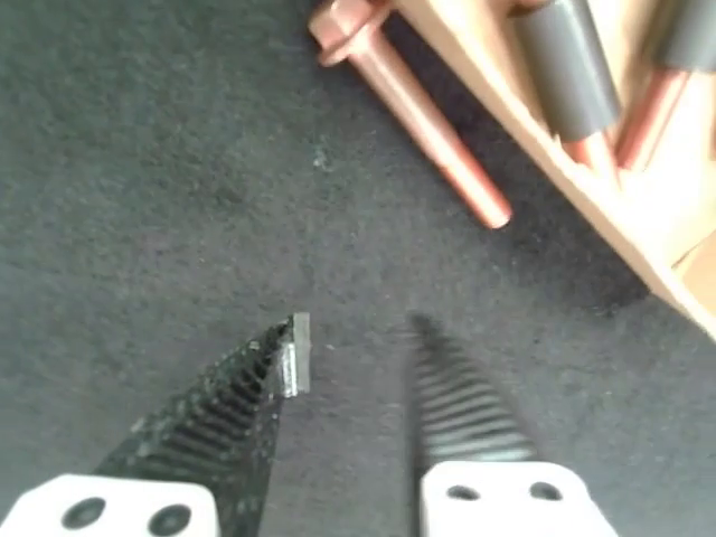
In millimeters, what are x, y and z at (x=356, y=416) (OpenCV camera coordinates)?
(3, 49, 163)

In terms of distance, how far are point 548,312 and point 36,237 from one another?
145mm

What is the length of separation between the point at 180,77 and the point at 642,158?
0.407ft

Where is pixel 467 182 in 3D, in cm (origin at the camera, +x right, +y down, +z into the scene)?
(3.2, -2.1, 13.4)

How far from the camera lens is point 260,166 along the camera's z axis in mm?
133

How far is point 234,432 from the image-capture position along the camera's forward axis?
9.2cm

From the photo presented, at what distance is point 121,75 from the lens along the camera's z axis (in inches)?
4.84

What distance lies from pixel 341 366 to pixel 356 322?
0.051 feet

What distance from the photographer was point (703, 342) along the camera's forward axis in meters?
0.158

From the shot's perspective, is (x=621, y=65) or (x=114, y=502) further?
(x=621, y=65)

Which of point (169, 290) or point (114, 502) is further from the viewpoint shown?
point (169, 290)

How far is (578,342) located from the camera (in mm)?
156

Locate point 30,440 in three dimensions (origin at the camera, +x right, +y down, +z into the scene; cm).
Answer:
(-10.0, 5.6, 16.1)

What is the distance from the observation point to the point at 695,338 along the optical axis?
157 millimetres

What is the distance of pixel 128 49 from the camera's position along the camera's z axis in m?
0.121

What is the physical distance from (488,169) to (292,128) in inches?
2.09

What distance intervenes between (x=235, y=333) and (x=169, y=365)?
0.023m

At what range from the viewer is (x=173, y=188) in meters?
0.134

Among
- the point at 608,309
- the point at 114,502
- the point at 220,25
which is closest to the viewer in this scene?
the point at 114,502

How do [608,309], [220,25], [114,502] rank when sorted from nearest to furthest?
[114,502]
[220,25]
[608,309]

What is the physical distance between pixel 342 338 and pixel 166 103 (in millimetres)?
80

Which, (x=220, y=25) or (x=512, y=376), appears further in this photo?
(x=512, y=376)

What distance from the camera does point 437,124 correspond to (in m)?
0.127
